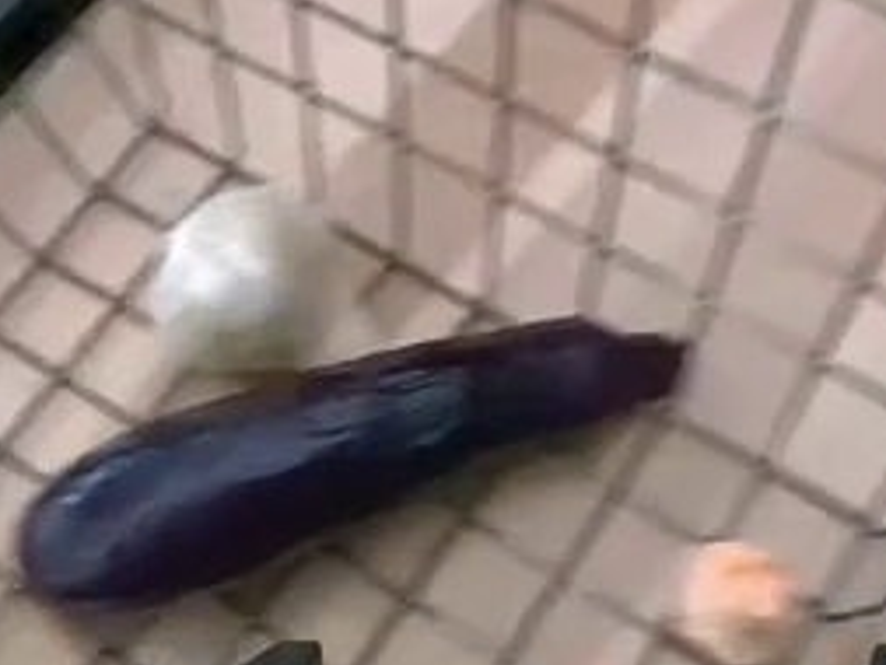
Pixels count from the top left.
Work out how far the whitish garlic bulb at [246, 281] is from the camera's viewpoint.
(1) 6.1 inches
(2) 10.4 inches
(2)
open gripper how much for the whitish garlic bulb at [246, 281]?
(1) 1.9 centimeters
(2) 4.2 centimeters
(2)
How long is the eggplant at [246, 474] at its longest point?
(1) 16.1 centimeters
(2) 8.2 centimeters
(1)
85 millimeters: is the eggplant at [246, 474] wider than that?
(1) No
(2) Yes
(1)
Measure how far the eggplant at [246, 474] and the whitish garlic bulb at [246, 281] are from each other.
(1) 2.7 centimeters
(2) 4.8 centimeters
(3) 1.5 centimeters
(2)
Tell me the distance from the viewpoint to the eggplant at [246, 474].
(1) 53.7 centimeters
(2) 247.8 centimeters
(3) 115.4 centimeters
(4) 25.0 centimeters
(4)
